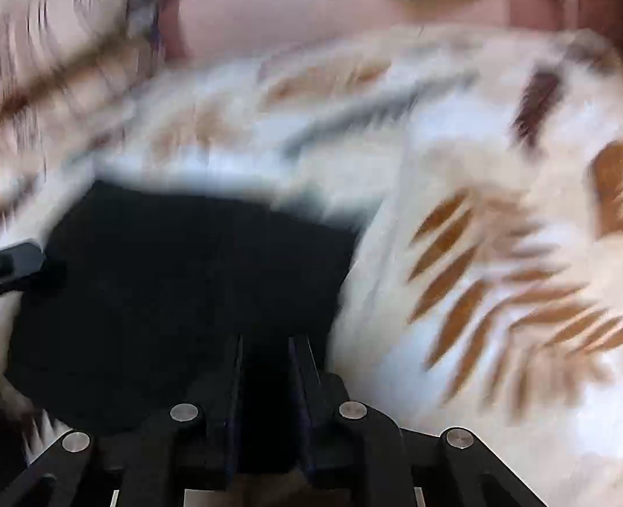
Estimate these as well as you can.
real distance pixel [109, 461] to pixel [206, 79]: 555 millimeters
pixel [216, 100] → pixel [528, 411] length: 456 millimeters
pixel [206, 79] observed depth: 497 millimeters
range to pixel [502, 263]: 187 millimeters
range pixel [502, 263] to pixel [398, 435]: 152 millimeters
